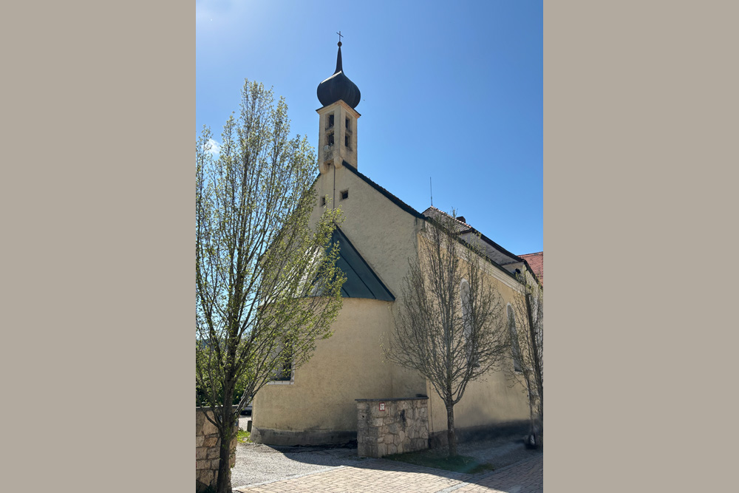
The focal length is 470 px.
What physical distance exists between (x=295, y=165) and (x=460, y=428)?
12.1 meters

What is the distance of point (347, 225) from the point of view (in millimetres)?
19672

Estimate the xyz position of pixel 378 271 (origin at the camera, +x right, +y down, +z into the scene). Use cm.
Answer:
(36, 98, 1809)

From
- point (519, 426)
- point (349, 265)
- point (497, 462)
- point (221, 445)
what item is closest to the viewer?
point (221, 445)

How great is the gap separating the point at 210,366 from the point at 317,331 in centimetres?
213

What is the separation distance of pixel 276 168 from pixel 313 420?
9.40 m

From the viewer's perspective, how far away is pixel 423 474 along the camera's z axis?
11195 millimetres

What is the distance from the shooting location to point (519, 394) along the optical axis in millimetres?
22219

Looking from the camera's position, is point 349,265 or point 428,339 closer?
point 428,339

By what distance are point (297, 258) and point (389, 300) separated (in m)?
8.66

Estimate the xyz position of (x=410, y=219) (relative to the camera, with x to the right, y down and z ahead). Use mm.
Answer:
(1541, -999, 17500)

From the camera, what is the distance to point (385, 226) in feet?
59.8

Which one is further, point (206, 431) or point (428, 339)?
point (428, 339)

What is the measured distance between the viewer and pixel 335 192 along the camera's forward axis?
20.9m

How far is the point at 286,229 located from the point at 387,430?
7441mm

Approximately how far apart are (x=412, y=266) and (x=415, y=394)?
4.40m

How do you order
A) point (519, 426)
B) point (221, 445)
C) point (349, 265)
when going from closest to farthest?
point (221, 445) < point (349, 265) < point (519, 426)

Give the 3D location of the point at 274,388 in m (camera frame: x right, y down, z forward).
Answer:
(-3.19, 4.76, 15.64)

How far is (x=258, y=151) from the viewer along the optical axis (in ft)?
29.1

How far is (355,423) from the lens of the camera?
15391mm

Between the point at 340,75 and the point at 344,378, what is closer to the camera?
the point at 344,378

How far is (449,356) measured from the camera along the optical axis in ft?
46.9

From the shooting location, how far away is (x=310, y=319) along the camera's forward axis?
29.4 ft
